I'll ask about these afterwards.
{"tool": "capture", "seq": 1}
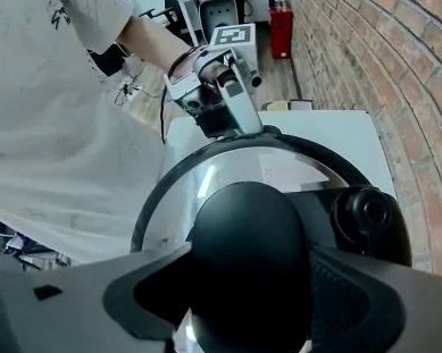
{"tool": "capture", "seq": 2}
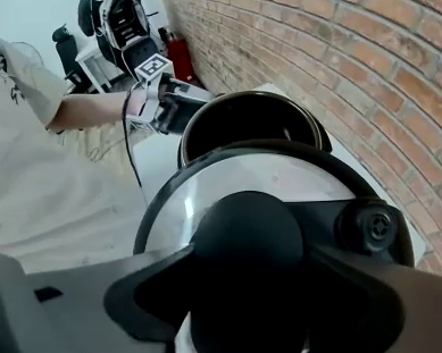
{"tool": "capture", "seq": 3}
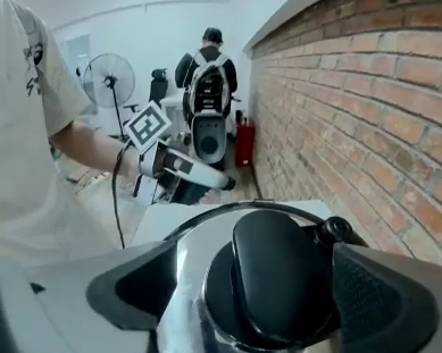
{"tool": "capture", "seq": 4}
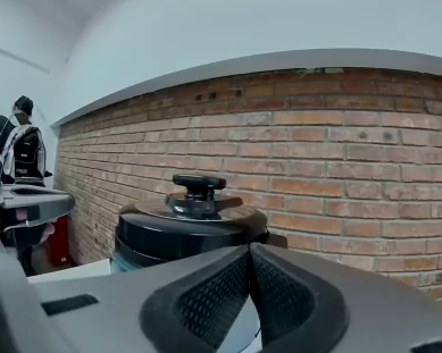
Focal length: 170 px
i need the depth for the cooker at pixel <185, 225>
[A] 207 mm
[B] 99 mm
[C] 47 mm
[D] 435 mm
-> A
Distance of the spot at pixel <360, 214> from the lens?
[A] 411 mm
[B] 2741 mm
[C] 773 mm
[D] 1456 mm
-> A
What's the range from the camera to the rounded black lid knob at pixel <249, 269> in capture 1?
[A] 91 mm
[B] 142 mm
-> A
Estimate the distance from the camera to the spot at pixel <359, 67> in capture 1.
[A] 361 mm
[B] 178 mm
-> A
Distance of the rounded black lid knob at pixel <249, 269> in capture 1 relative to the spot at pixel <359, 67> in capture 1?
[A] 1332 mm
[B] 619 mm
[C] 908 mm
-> B
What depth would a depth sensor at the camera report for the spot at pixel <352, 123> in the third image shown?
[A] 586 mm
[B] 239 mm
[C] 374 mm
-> C
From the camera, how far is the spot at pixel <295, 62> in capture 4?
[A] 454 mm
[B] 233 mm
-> A
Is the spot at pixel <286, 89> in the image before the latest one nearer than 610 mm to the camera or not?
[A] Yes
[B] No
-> B
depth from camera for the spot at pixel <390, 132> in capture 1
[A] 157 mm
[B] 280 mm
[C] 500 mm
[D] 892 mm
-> B
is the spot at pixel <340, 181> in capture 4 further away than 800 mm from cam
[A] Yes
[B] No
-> B
